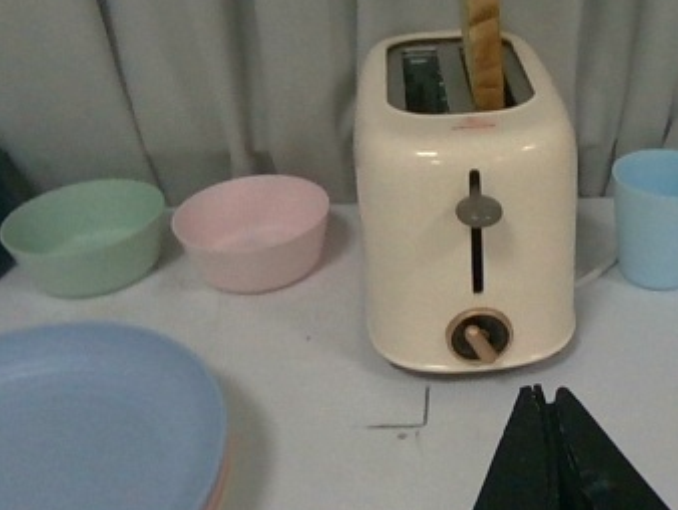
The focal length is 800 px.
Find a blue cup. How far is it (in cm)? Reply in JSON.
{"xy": [668, 260], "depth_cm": 56.9}
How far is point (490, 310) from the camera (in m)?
0.47
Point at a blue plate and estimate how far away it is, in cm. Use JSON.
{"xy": [13, 484], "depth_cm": 42.8}
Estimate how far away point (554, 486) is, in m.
0.08
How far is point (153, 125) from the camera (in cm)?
66.4
